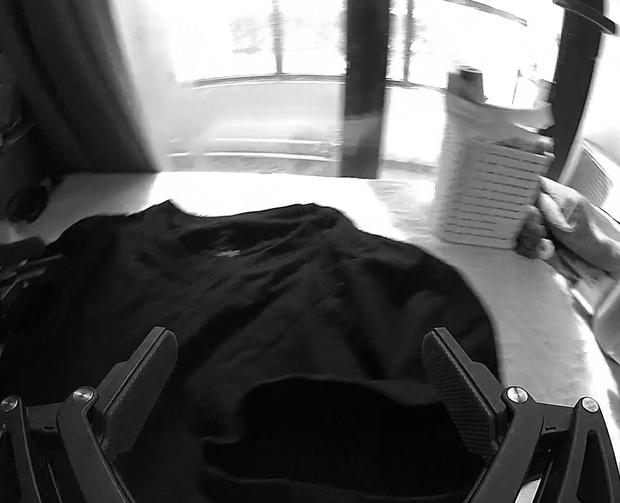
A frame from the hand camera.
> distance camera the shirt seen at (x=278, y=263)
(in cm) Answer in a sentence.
The shirt seen at (x=278, y=263) is at a depth of 26 cm.
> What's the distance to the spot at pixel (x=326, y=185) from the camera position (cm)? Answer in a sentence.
The camera is separated from the spot at pixel (x=326, y=185) by 36 cm.
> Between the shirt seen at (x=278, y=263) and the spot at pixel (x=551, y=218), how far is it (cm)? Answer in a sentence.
The distance separating the spot at pixel (x=551, y=218) and the shirt seen at (x=278, y=263) is roughly 30 cm.
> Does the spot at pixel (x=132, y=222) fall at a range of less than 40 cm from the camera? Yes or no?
yes
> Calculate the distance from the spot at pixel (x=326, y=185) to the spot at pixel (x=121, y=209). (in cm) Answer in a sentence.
The segment joining the spot at pixel (x=326, y=185) and the spot at pixel (x=121, y=209) has a length of 27 cm.
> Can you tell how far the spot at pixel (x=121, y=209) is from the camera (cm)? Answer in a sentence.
The z-distance from the camera to the spot at pixel (x=121, y=209) is 33 cm.
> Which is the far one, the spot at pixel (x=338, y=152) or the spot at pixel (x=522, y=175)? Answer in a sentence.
In terms of distance to the camera, between the spot at pixel (x=338, y=152) and the spot at pixel (x=522, y=175) the larger belongs to the spot at pixel (x=338, y=152).
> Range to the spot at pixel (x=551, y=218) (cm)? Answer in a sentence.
Seen from the camera, the spot at pixel (x=551, y=218) lies at a depth of 25 cm.
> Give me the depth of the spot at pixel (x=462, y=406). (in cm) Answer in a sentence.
The distance between the lens and the spot at pixel (x=462, y=406) is 7 cm.
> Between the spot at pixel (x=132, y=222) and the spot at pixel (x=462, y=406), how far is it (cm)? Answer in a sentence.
The direct distance between the spot at pixel (x=462, y=406) and the spot at pixel (x=132, y=222) works out to 35 cm.
